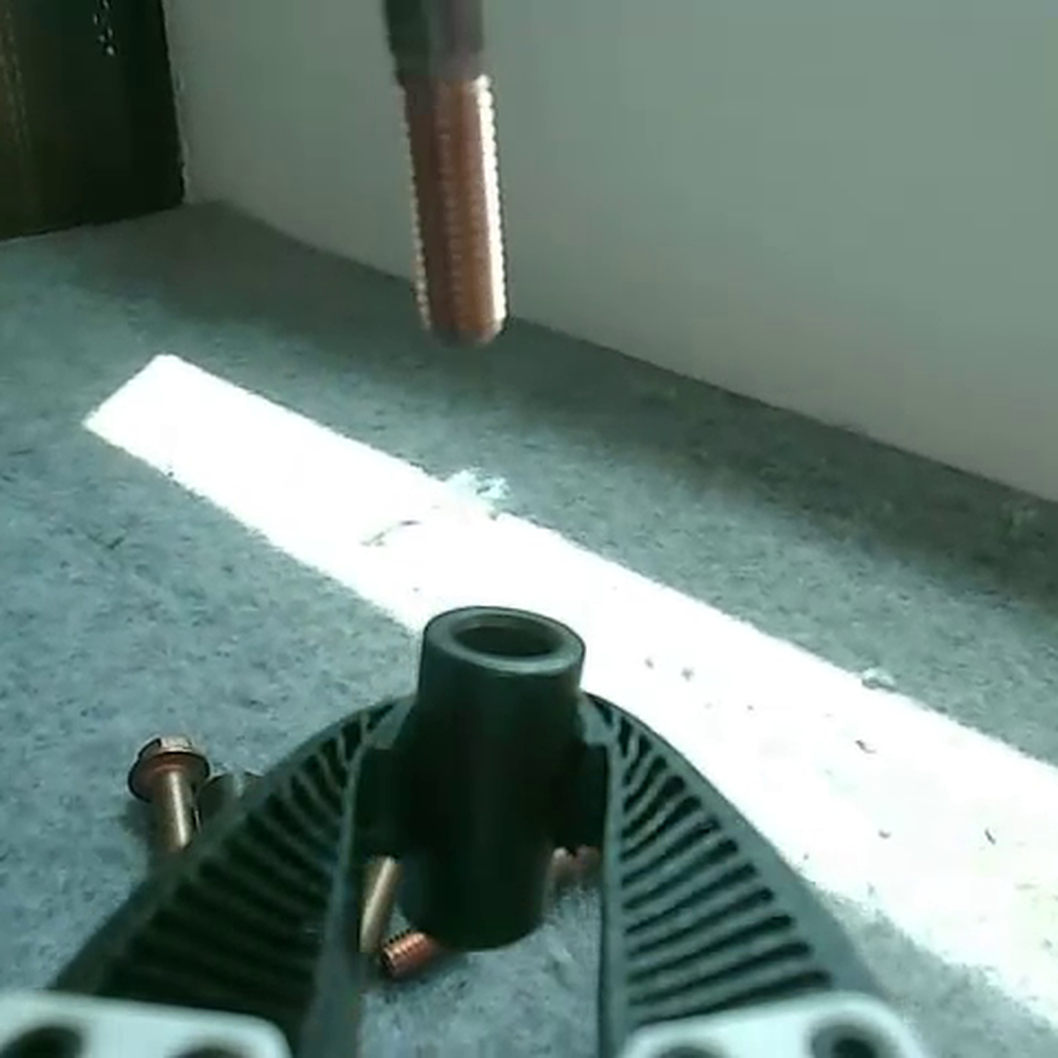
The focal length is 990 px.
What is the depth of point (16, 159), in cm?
66.6
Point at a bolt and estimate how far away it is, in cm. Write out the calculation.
Pixel: (170, 765)
Edges: (154, 834), (176, 737)
Size in the image = sqrt((176 - 154)**2 + (834 - 737)**2) = 99 px
Real size ~ 2.5 cm
Depth = focal length * real size / size in the image = 990 * 2.5 / 99 = 25.0 cm
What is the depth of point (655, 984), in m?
0.079
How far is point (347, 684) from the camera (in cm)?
31.5
